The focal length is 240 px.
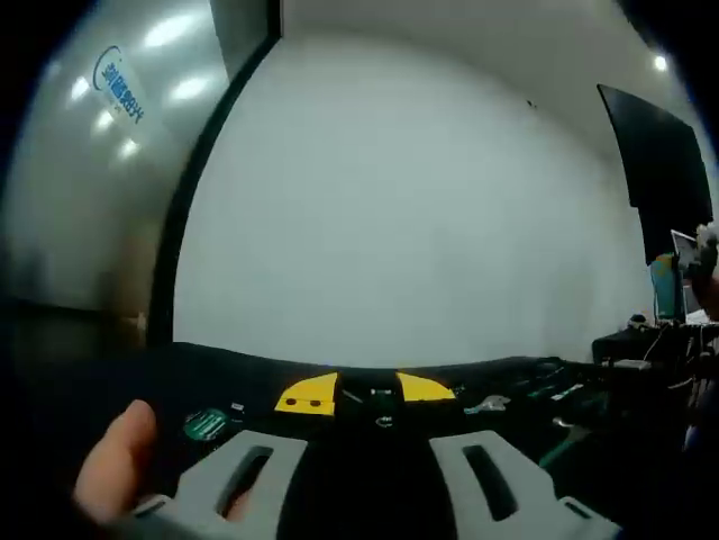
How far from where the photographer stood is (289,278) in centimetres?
63.5

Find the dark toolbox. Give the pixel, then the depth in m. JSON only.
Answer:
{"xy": [527, 405], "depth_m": 0.226}

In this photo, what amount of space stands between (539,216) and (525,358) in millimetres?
634

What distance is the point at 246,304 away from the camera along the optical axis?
60.2cm

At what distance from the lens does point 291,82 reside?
74.2 cm

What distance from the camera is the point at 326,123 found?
732 millimetres

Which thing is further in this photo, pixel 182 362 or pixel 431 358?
pixel 431 358

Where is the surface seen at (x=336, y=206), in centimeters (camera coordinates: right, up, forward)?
(-8.3, 18.8, 68.9)

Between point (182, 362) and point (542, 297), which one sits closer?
point (182, 362)

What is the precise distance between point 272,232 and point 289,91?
62.1 cm

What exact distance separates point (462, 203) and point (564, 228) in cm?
68.5

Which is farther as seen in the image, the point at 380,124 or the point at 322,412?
the point at 380,124

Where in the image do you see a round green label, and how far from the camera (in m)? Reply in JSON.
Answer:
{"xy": [206, 422], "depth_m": 0.161}

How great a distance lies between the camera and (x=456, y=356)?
684 mm

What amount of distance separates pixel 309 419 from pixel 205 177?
84.4 cm

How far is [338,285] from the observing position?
0.656 metres

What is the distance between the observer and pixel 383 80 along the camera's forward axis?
0.821 meters

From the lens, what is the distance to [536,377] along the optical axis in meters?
0.345

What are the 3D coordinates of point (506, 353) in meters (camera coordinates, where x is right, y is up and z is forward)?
(0.516, -0.306, 0.717)
